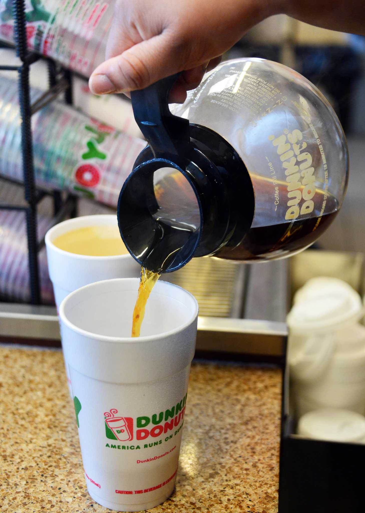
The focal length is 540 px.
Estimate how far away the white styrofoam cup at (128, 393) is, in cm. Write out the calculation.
Endpoints: (128, 278), (128, 511)
Real span ≈ 21.0 cm
Apparent span = 511 - 278 = 233 px
Depth = focal length * real span / apparent span = 540 * 21.0 / 233 = 48.7 cm
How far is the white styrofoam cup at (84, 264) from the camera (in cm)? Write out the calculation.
Endpoints: (55, 302), (139, 265)
Real span ≈ 10.5 cm
Apparent span = sqrt((139 - 55)^2 + (302 - 265)^2) = 92 px
Depth = focal length * real span / apparent span = 540 * 10.5 / 92 = 61.6 cm
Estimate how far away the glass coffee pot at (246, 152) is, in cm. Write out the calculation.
Endpoints: (122, 184), (348, 184)
Real span ≈ 22.4 cm
Apparent span = 348 - 122 = 226 px
Depth = focal length * real span / apparent span = 540 * 22.4 / 226 = 53.5 cm
